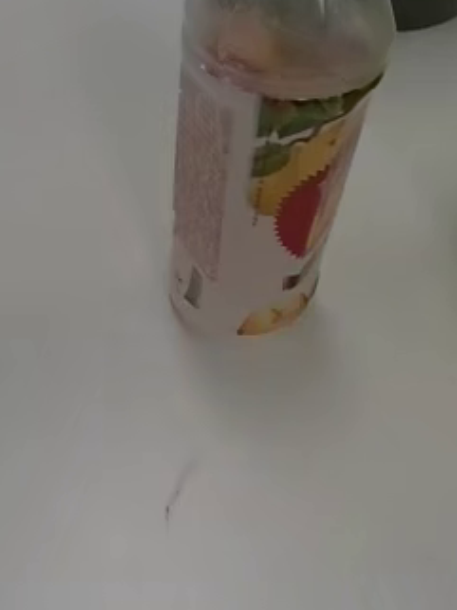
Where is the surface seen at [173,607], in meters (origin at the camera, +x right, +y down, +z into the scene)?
(-0.020, 0.110, 0.265)

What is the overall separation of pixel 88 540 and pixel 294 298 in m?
0.131

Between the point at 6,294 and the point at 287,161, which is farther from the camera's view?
the point at 6,294

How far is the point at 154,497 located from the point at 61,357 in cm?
7.6

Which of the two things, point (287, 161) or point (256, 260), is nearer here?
point (287, 161)

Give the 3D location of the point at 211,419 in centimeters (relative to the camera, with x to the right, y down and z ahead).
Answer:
(-0.7, 4.9, 31.5)

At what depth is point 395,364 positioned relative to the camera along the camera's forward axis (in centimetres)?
34.3

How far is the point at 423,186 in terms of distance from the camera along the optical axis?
414mm

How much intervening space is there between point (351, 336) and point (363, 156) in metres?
0.123

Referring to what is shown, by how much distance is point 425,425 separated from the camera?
326 mm

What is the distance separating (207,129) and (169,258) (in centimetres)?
12.2

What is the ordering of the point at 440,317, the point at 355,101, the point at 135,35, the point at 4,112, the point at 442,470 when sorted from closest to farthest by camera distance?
the point at 355,101 < the point at 442,470 < the point at 440,317 < the point at 4,112 < the point at 135,35

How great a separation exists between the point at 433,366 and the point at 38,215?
203 mm

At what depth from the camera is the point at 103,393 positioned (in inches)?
12.38

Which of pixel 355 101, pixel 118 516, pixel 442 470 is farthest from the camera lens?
pixel 442 470

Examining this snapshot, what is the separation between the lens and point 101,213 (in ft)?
1.238

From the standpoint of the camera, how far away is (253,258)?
29.1cm

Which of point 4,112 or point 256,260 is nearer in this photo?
point 256,260

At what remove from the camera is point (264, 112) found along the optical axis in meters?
0.234

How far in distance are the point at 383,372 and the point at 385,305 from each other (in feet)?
0.124

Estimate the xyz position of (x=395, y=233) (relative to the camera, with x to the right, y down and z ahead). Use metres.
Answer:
(0.085, -0.036, 0.391)

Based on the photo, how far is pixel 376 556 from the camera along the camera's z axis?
288 mm

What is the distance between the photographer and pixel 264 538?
11.25 inches
